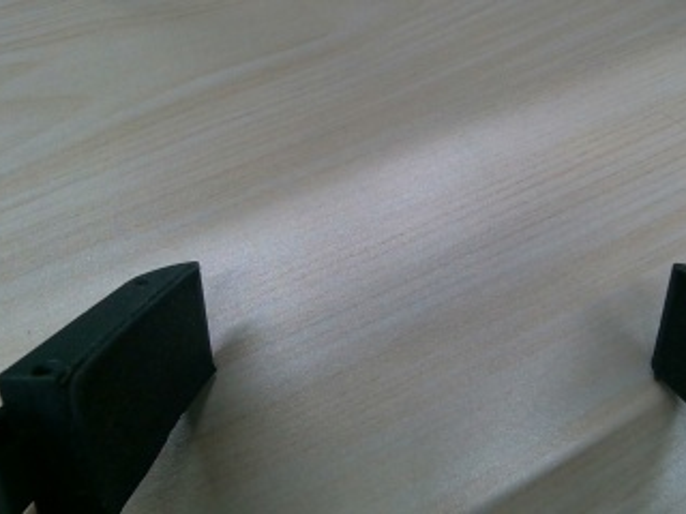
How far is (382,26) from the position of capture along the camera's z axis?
145mm

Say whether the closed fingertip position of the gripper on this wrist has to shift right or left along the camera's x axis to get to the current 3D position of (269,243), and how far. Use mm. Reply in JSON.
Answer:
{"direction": "left", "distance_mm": 38}

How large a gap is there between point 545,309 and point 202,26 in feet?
0.435

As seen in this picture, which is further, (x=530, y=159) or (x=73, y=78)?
(x=73, y=78)

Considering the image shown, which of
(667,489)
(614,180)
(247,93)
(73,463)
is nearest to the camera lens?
(73,463)

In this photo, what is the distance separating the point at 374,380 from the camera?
98 millimetres

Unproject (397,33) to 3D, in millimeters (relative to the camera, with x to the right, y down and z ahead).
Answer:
(17, -69, 143)

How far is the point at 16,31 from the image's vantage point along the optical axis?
0.156 m

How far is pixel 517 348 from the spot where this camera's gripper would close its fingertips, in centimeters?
2.5

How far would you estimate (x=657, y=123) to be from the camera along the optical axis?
0.393 ft

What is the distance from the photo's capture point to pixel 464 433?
9.2 centimetres

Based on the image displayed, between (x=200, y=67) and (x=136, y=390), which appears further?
(x=200, y=67)

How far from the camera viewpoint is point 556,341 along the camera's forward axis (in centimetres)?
9.8

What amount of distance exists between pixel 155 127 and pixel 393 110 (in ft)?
0.217

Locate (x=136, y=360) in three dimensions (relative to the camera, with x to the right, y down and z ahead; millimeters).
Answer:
(-29, 14, 67)

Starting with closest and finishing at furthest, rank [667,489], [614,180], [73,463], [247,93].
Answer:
[73,463] < [667,489] < [614,180] < [247,93]

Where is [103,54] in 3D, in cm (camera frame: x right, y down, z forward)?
(-7.2, -6.2, 14.8)

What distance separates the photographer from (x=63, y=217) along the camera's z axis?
4.85 inches

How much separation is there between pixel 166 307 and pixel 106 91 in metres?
0.096

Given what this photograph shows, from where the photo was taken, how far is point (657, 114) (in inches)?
4.77

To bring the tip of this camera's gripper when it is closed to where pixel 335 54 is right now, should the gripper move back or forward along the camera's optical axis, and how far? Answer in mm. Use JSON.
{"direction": "forward", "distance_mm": 29}

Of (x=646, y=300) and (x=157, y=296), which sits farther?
(x=646, y=300)

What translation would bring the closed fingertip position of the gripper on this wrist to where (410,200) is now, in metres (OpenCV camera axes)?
(-0.004, -0.022, 0.004)

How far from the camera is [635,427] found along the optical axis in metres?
0.089

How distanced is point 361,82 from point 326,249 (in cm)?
5.5

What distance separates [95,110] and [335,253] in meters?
0.084

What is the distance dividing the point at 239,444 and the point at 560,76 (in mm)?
129
